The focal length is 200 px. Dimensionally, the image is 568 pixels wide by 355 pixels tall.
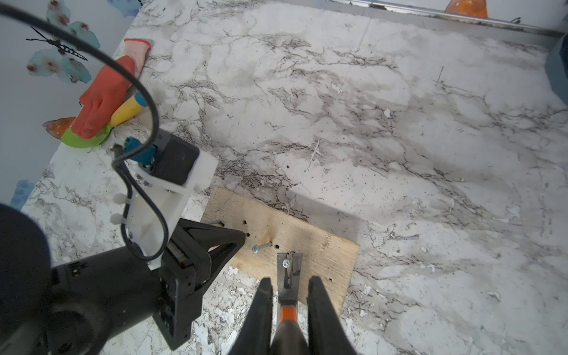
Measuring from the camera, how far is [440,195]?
24.8 centimetres

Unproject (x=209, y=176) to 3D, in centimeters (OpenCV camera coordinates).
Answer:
(-6.1, 0.0, 16.0)

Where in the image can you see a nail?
(286, 263)

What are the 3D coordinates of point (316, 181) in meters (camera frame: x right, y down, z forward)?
(0.044, 0.007, 0.285)

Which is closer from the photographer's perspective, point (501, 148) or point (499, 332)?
point (499, 332)

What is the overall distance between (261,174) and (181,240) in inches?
6.17

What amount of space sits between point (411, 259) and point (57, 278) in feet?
1.041

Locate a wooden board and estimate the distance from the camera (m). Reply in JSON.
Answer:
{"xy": [326, 245], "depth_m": 0.227}

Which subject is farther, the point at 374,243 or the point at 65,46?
the point at 65,46

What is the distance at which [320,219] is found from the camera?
27.2 cm

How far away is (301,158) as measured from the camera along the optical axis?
297 mm

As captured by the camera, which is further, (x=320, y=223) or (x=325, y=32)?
(x=325, y=32)

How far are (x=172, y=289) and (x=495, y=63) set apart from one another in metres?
0.442

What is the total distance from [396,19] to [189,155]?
1.229 feet

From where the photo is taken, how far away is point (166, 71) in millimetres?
400

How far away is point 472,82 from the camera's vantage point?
10.55 inches

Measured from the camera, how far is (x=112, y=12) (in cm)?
46.2

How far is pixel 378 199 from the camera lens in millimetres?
262

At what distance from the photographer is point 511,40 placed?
0.896 feet
